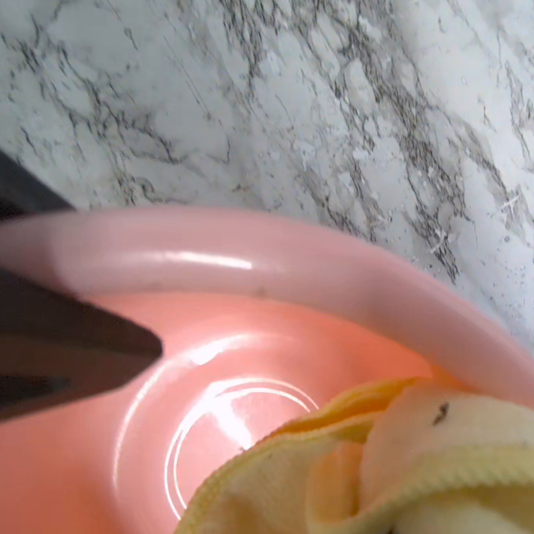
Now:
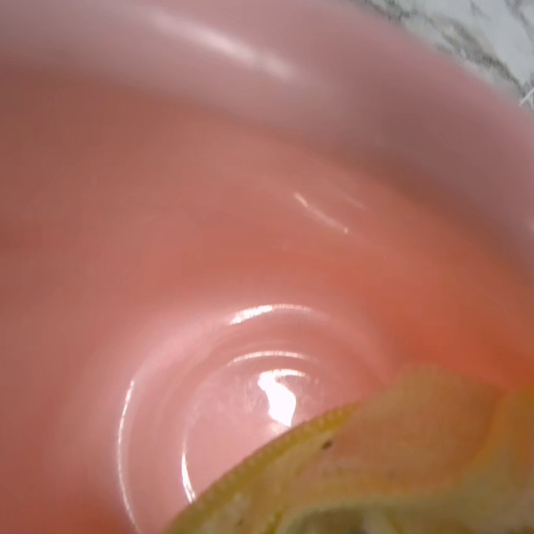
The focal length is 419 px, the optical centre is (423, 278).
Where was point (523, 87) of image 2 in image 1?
[509, 193]
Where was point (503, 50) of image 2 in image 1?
[500, 159]
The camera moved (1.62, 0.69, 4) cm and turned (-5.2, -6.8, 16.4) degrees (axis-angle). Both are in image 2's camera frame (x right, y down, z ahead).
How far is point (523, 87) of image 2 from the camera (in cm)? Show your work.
In image 1: (509, 193)
Lens distortion: small, but non-square pixels can throw off triangulation
Depth by eye ≈ 33.6 cm
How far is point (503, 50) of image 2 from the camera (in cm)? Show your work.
In image 1: (500, 159)
Lens distortion: small, but non-square pixels can throw off triangulation
Depth by eye ≈ 33.1 cm
